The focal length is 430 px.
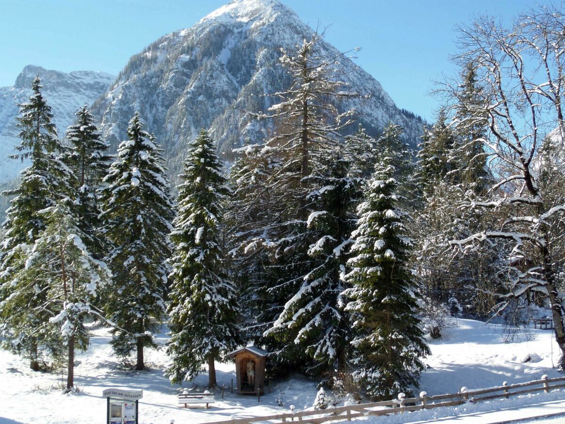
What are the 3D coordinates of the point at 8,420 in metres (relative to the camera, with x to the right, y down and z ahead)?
(-10.61, 8.10, 16.80)

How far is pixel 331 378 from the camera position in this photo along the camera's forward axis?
68.1 ft

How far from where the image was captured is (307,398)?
21.2 meters

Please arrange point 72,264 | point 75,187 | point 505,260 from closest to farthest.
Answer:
point 505,260 → point 72,264 → point 75,187

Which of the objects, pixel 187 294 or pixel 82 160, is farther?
pixel 82 160

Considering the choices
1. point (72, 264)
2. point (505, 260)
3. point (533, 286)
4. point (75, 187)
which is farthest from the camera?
point (75, 187)

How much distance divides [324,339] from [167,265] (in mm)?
12330

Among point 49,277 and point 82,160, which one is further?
point 82,160

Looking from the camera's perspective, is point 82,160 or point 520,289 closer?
point 520,289

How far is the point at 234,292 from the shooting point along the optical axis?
24.6 m

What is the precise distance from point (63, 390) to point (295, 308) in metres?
12.2

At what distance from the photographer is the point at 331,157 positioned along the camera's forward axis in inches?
907

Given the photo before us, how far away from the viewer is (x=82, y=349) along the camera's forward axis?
23453 millimetres

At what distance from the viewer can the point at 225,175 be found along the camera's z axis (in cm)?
3331

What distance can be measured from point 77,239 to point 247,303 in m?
9.85

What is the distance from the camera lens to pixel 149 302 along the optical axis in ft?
85.0

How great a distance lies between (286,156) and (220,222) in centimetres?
536

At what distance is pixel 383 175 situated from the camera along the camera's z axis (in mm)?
19469

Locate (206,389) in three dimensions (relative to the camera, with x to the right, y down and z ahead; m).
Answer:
(-4.17, 9.72, 23.75)

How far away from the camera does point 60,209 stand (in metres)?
22.4

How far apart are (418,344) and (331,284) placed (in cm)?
518

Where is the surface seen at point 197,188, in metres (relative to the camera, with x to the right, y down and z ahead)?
(-4.84, -1.36, 24.80)

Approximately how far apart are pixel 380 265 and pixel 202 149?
12.4 meters
